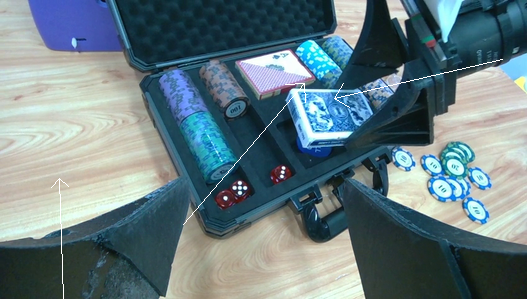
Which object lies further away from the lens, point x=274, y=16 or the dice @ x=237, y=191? Point x=274, y=16 lies farther out.
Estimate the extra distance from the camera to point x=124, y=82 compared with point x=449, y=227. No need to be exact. Approximately 286 mm.
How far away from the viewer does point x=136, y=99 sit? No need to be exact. 361 mm or so.
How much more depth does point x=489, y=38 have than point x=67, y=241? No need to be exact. By about 128 mm.
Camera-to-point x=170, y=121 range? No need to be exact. It's roughly 294 mm from the lens.
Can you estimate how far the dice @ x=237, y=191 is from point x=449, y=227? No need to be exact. Best guess: 208 mm.
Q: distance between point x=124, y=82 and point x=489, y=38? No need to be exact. Straight line: 403 mm.
